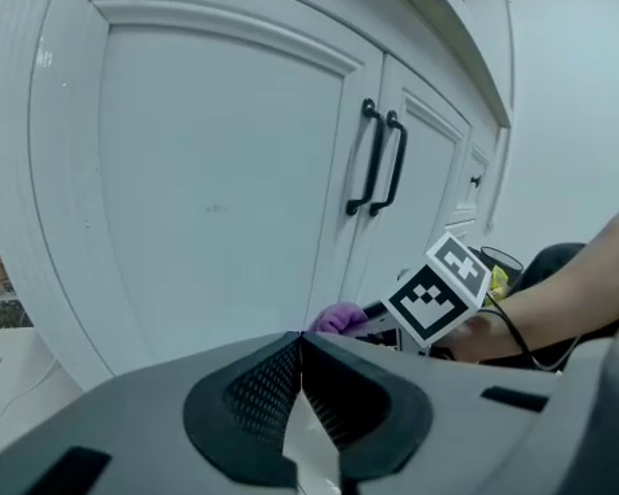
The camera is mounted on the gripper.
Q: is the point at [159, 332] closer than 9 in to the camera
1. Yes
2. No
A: 1
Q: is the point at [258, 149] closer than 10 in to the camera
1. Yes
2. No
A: 1
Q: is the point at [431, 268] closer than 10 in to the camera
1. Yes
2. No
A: 1
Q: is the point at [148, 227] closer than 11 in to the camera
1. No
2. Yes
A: 2
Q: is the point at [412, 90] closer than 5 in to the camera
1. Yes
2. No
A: 2
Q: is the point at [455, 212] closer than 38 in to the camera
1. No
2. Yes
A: 2
